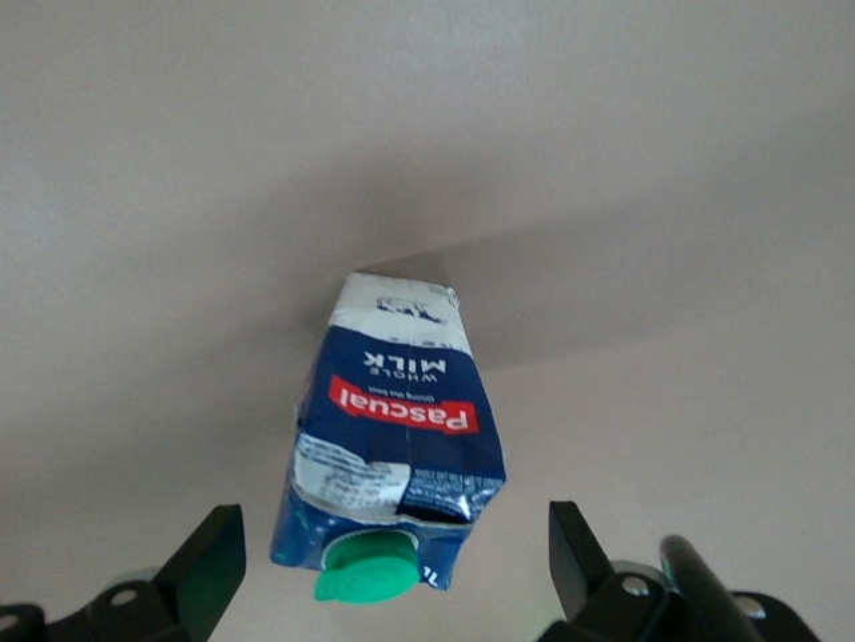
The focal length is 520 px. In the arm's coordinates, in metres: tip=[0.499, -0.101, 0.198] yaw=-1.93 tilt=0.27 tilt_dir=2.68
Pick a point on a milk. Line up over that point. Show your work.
Milk: at (396, 428)
Where the gripper would land: (396, 508)
Offset right in the picture ≈ -0.002 m
Offset up in the picture ≈ 0.013 m
Picture right, in the arm's axes = (cos(yaw), sin(yaw)) = (cos(-1.93), sin(-1.93)) = (-0.352, -0.936)
Picture up, in the arm's axes = (-sin(yaw), cos(yaw)) = (0.936, -0.352)
Move = offset right · picture right + offset up · picture up = -0.002 · (-0.352, -0.936) + 0.013 · (0.936, -0.352) = (0.013, -0.003) m
New position = tip + move = (0.499, -0.101) + (0.013, -0.003) = (0.512, -0.104) m
Length of the move = √(0.013² + (-0.003)²) = 0.013 m
Lined up already (within 0.02 m)? 0.013 < 0.02, so yes
